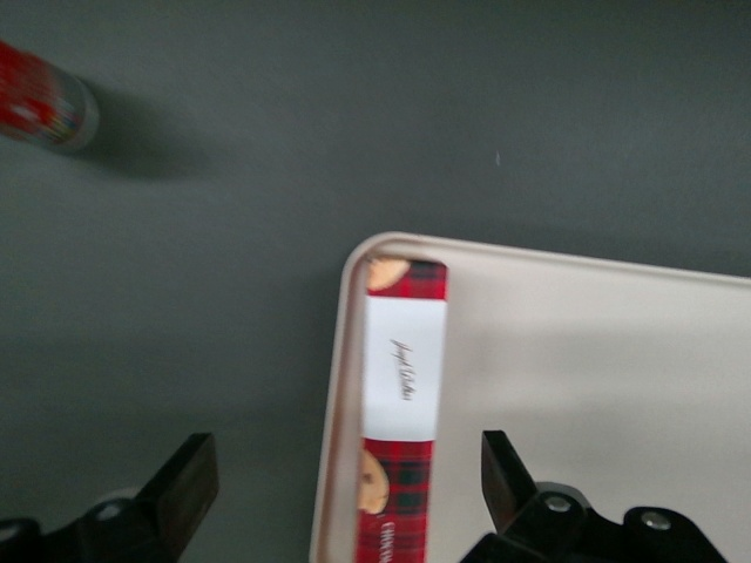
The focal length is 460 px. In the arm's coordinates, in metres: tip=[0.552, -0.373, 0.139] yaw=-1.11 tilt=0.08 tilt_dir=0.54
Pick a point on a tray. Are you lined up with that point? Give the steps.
Tray: pixel (610, 386)
Going straight down, the gripper lands at: (359, 356)
Error right in the image ≈ 0.157 m
Error up in the image ≈ -0.022 m
Image right, in the arm's axes = (cos(yaw), sin(yaw)) = (cos(-1.11), sin(-1.11)) = (0.445, -0.896)
Image up, in the arm's axes = (-sin(yaw), cos(yaw)) = (0.896, 0.445)
Move = error right × image right + error up × image up = 0.157 × (0.445, -0.896) + (-0.022) × (0.896, 0.445) = (0.050, -0.150) m
New position = tip + move = (0.552, -0.373) + (0.050, -0.150) = (0.602, -0.523) m
Distance to move = √(0.050² + (-0.150)²) = 0.158 m
Lined up (within 0.02 m)? 0.158 ≥ 0.02, so no
